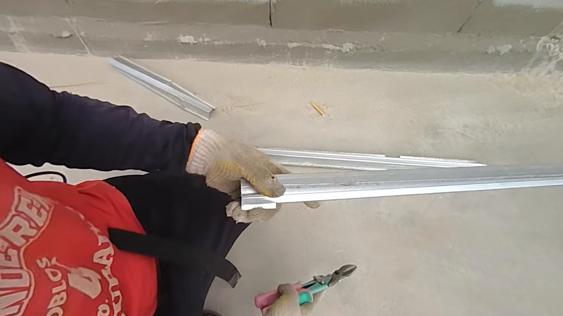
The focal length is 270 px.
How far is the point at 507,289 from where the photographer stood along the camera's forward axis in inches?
26.09

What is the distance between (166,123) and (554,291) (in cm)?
96.7

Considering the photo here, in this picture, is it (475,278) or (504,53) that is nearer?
(475,278)

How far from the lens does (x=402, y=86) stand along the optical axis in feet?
3.034

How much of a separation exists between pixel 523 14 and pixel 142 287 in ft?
3.895

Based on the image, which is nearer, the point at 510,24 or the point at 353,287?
the point at 353,287

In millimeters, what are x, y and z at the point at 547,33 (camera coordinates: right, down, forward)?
(849, -399, 852)

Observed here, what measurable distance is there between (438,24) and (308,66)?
417 mm

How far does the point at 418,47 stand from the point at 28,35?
1.268m

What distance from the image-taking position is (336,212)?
29.28 inches

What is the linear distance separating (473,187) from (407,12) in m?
0.610

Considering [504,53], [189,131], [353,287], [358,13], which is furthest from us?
[504,53]

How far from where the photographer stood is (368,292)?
26.36 inches

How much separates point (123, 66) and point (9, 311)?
2.766ft

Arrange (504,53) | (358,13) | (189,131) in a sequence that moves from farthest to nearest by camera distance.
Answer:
(504,53) → (358,13) → (189,131)

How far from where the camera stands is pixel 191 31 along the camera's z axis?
2.824 feet

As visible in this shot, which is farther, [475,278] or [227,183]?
[475,278]

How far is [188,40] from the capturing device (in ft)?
2.845

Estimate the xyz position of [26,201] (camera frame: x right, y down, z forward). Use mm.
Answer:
(-206, 35, 215)

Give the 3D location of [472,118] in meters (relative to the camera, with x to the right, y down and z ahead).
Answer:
(0.622, -0.129, 0.871)

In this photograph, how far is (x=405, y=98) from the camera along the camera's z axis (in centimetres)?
90.5

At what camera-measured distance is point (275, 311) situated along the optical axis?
1.555 feet

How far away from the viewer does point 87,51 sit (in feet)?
2.970
